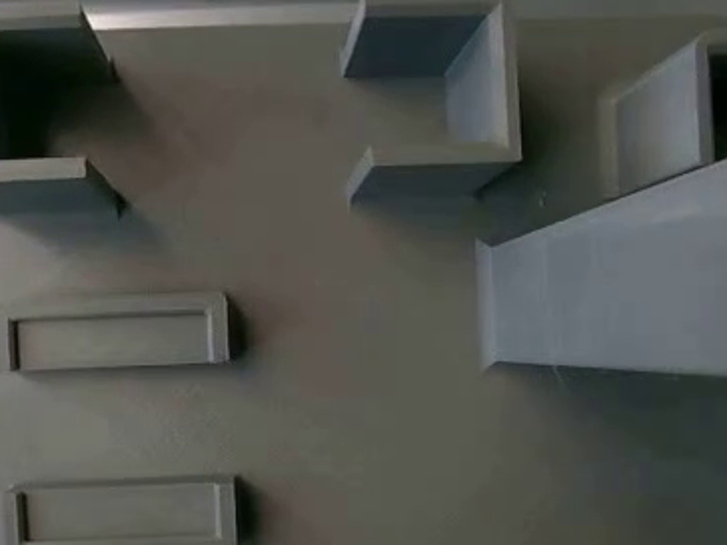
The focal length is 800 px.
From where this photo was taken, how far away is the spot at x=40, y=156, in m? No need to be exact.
Measured from the camera, the spot at x=40, y=156 is 0.20 meters away.
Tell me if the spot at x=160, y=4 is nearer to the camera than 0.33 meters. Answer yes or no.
Yes.
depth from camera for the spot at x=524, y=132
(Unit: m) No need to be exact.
The spot at x=524, y=132 lies at roughly 0.22 meters from the camera.
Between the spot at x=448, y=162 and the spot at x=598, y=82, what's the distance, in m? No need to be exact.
The direct distance between the spot at x=448, y=162 and the spot at x=598, y=82 works out to 0.07 meters.
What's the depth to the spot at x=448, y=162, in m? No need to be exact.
From the viewpoint of this photo, the spot at x=448, y=162 is 0.17 meters away.
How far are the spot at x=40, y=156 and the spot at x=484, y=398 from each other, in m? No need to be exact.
Going straight from the spot at x=40, y=156 to the spot at x=484, y=398 covers 0.13 meters.
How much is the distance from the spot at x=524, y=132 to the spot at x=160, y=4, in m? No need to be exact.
From the spot at x=524, y=132 to the spot at x=160, y=4 it is 0.10 meters.
